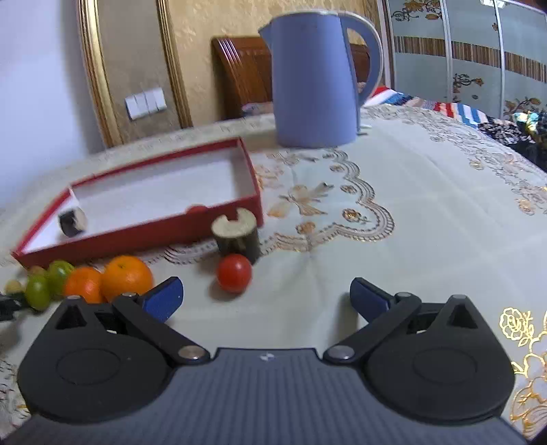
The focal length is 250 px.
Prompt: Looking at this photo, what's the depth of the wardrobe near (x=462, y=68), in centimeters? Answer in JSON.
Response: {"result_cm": 205.1}

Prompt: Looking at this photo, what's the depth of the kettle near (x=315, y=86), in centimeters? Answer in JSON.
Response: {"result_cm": 35.1}

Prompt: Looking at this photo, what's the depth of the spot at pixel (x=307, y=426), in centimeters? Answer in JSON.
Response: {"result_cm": 3.5}

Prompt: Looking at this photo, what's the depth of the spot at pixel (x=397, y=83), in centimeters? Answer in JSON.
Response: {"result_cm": 285.6}

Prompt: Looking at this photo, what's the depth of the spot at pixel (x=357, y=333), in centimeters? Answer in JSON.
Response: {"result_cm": 6.5}

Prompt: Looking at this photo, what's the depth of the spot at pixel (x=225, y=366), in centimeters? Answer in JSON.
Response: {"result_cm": 5.2}

